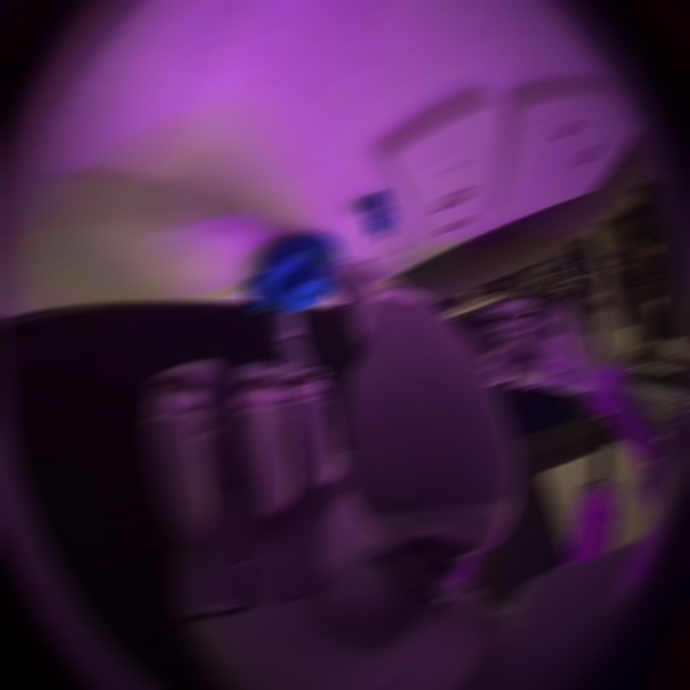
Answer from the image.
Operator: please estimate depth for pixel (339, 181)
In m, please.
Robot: 0.083
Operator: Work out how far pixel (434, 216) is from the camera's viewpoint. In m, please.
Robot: 0.114
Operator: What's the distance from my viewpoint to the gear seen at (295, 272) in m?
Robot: 0.121
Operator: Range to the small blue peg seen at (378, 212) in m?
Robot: 0.098
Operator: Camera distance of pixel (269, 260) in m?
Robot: 0.120
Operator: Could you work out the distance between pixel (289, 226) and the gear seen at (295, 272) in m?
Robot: 0.025
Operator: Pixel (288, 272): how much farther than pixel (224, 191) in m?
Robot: 0.056
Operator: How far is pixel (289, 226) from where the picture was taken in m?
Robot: 0.104
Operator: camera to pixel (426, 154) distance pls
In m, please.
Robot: 0.065
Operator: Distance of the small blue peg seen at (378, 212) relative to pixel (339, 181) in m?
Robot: 0.027
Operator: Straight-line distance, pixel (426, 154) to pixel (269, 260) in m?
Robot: 0.104
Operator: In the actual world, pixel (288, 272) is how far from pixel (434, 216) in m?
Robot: 0.106
